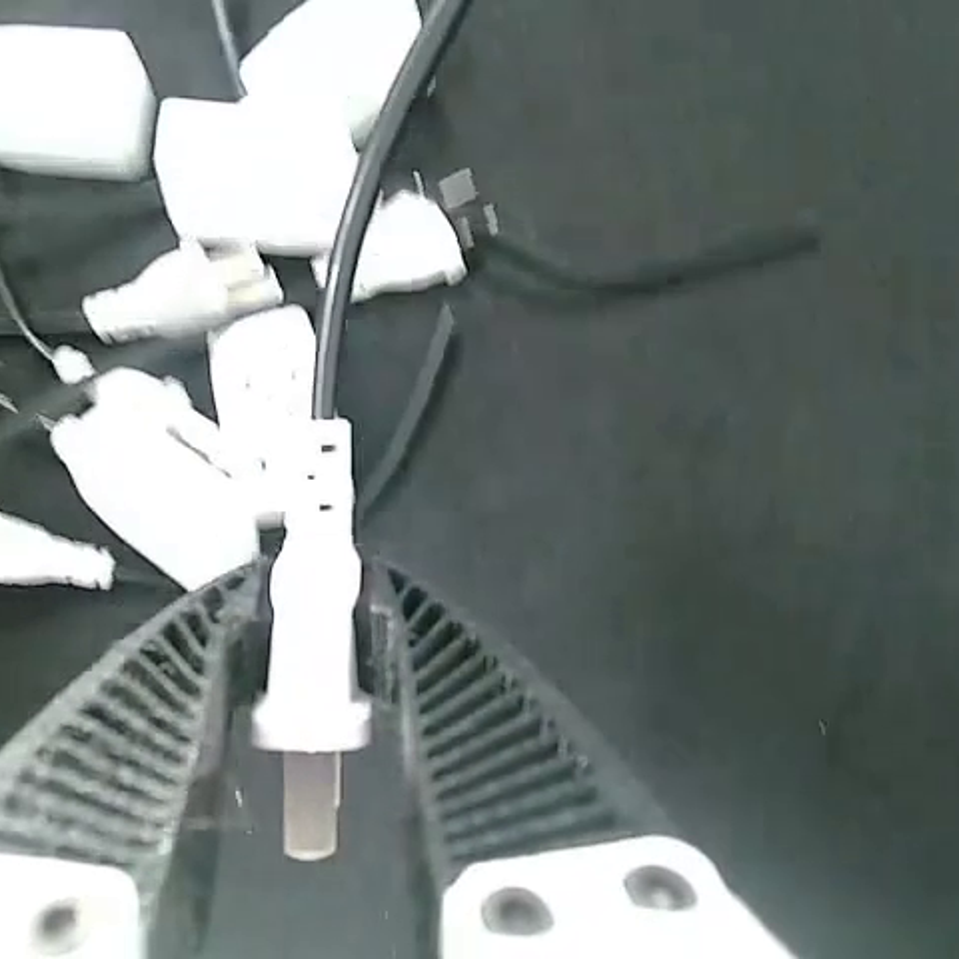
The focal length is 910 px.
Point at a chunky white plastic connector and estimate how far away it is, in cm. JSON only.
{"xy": [190, 290], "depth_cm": 24.6}
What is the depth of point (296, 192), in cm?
24.2
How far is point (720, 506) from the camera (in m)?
0.237
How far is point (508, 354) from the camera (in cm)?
25.0
